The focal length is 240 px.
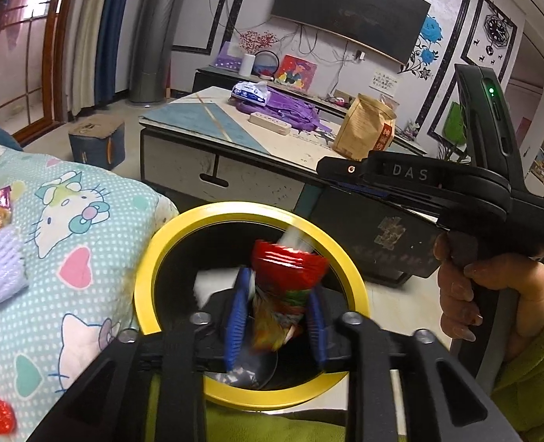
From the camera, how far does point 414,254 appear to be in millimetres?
834

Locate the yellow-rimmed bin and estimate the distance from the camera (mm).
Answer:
[148,280], 217 mm

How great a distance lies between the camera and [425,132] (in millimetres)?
1847

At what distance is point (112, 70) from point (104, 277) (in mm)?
2172

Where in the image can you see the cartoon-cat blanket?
(89, 241)

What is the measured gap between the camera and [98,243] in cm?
16.1

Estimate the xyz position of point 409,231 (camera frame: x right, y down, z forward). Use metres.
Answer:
(0.489, 0.039, 0.766)

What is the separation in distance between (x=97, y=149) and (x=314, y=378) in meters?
1.259

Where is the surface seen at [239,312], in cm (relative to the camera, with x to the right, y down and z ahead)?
(-1.2, 3.5, 8.8)

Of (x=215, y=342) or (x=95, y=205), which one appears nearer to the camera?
(x=215, y=342)

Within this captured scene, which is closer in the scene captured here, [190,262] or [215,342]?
[215,342]

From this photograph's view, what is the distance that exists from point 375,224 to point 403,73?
1.730 meters

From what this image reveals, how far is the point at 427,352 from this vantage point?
55 millimetres

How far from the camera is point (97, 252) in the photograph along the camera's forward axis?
15.5 centimetres

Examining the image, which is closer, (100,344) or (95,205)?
(100,344)

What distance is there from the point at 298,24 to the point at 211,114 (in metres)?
1.510

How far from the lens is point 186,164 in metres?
0.767

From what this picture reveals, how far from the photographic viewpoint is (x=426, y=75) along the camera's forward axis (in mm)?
1540

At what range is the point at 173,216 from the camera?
11.86 inches
